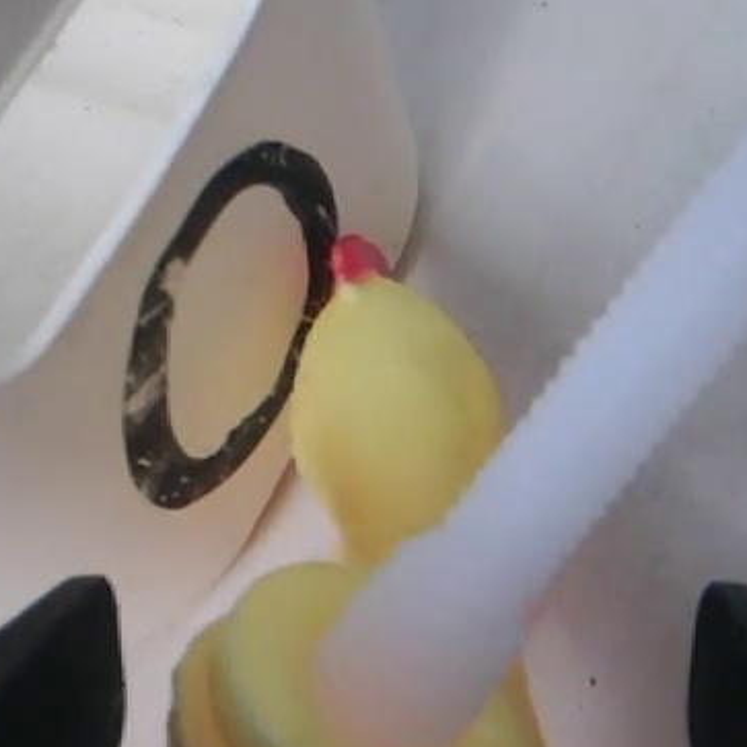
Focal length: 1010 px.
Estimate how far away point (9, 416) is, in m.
0.132
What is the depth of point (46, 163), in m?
0.282
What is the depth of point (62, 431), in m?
0.143
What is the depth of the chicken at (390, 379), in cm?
17.8
